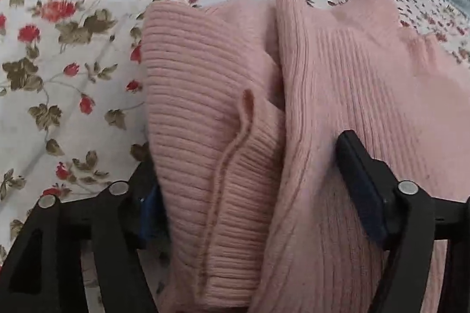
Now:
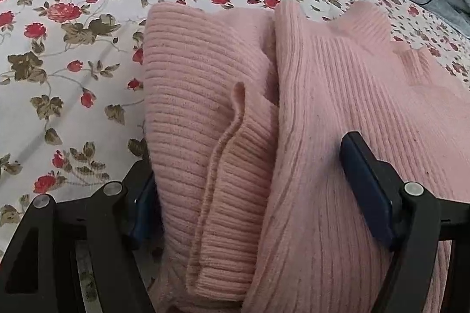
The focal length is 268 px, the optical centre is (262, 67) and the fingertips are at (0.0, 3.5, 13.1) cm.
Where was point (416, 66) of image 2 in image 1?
[422, 55]
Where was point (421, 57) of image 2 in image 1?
[427, 45]
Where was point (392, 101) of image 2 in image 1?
[396, 95]
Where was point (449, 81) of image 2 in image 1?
[454, 69]
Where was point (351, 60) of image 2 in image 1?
[356, 52]
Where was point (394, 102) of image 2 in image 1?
[398, 95]
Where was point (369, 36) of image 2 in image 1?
[375, 25]
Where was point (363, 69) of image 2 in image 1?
[368, 61]
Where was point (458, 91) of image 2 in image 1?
[463, 80]
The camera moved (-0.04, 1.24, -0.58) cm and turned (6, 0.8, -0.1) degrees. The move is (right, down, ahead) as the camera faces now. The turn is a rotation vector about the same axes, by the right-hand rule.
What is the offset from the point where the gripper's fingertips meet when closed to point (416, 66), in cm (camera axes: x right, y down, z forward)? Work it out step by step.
In image 1: (422, 55)
Lens distortion: too large to triangulate
Depth by eye ≈ 22.1 cm
Right of the camera ≈ 14.4 cm
Down from the camera ≈ -0.1 cm
From the fingertips = (right, down, depth) - fingertips = (14.4, -0.1, 22.1) - (0.0, 3.5, 13.1) = (14.4, -3.6, 9.0) cm
If I closed now, would that point be between the fingertips? no
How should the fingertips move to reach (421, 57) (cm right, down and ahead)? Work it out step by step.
In image 1: (427, 45)
Lens distortion: too large to triangulate
Depth by eye ≈ 23.7 cm
Right of the camera ≈ 16.2 cm
Down from the camera ≈ -1.0 cm
From the fingertips = (right, down, depth) - fingertips = (16.2, -1.0, 23.7) - (0.0, 3.5, 13.1) = (16.2, -4.5, 10.6) cm
If I closed now, would that point be between the fingertips? no
